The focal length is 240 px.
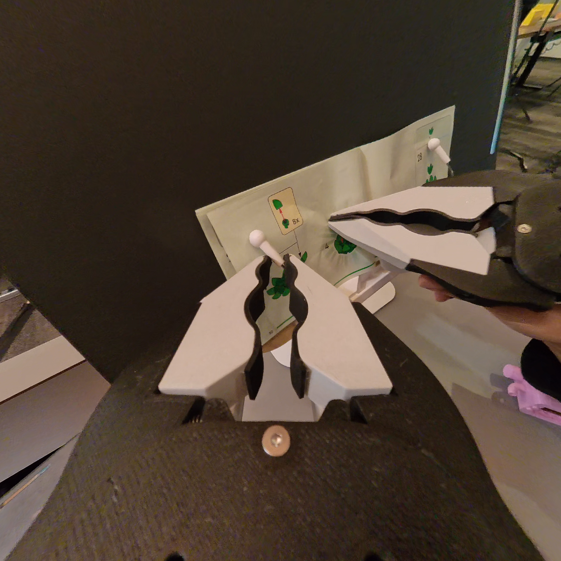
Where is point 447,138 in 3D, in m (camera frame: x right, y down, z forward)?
(0.164, -0.140, 0.232)

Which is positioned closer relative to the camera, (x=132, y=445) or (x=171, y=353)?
(x=132, y=445)

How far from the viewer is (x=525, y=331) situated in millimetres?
163

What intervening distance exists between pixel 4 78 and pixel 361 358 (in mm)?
155

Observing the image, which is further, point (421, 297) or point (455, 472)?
point (421, 297)

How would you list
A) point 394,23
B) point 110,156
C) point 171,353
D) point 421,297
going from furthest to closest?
point 421,297
point 394,23
point 110,156
point 171,353

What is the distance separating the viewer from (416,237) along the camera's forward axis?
0.500 feet

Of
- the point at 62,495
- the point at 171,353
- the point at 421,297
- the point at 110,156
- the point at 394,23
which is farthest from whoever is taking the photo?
the point at 421,297

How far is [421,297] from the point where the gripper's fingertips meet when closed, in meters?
0.314

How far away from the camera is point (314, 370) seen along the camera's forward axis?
6.9 cm

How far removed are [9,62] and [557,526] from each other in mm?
466

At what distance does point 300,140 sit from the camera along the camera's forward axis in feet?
0.490

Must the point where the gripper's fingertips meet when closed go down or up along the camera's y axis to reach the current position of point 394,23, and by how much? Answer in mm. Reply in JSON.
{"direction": "up", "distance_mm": 161}

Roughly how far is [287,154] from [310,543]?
0.163 m

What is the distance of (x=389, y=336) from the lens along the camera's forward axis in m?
0.081

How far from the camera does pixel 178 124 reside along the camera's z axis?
11.3cm

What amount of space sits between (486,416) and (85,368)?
496 mm

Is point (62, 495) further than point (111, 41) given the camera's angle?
No

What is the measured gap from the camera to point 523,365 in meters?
0.207

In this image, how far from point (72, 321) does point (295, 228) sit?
135 mm

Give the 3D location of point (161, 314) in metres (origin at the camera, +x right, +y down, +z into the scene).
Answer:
(-0.068, 0.019, 0.134)

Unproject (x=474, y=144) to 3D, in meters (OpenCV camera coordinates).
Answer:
(0.213, -0.150, 0.259)

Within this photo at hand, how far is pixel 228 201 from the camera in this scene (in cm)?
13.7

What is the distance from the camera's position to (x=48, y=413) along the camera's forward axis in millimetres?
281

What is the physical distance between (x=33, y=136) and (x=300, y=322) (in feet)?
0.423

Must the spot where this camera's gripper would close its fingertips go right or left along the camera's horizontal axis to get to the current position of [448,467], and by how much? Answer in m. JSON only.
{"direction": "right", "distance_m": 0.035}

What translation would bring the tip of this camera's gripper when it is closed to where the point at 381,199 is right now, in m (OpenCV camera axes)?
(0.071, -0.043, 0.014)
